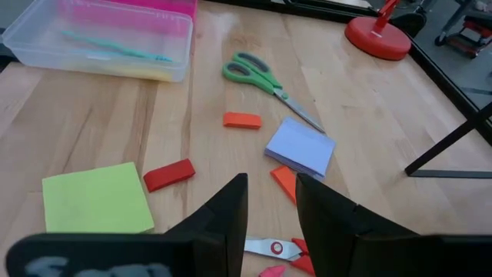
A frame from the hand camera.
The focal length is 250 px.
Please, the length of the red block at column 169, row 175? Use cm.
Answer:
The overall length of the red block at column 169, row 175 works out to 5 cm.
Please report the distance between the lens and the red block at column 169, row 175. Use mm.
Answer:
From the viewpoint of this photo, the red block at column 169, row 175 is 255 mm away.
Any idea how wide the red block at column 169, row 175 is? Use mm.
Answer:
For the red block at column 169, row 175, the width is 22 mm.
